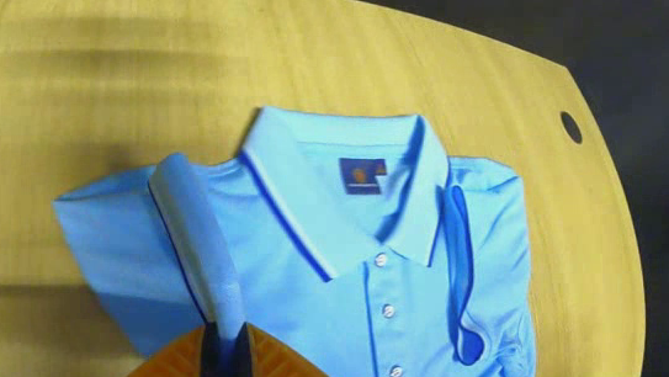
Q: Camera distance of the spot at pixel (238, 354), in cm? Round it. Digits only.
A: 12
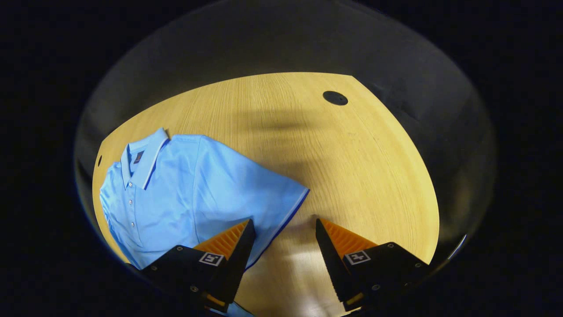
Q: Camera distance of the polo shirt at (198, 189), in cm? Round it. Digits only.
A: 14
